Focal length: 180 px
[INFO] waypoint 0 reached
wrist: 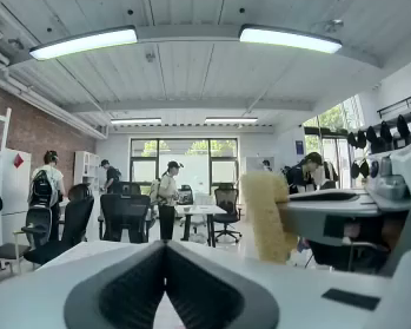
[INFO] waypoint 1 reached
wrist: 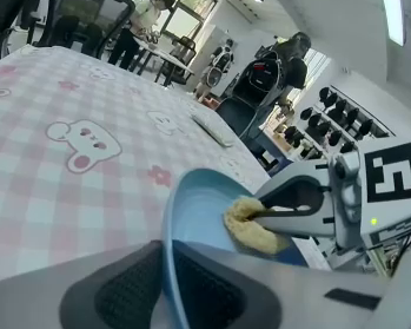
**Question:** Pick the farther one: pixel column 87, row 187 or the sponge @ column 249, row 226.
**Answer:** the sponge @ column 249, row 226

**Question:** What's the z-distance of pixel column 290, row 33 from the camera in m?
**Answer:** 3.41 m

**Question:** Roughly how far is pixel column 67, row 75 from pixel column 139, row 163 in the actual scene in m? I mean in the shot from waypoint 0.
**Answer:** 2.73 m

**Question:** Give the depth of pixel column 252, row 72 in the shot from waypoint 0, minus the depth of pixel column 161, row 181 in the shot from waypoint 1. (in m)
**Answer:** 2.47 m

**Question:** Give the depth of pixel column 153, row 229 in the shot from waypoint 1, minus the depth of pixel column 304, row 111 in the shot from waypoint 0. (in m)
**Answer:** -3.64 m

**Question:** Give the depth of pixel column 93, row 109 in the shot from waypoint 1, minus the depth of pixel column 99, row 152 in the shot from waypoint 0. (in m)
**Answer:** -3.94 m

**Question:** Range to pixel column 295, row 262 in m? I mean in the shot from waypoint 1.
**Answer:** 0.20 m

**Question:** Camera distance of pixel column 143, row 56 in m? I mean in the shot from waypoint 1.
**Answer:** 1.80 m

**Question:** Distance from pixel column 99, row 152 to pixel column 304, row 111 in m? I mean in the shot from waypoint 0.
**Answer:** 5.12 m

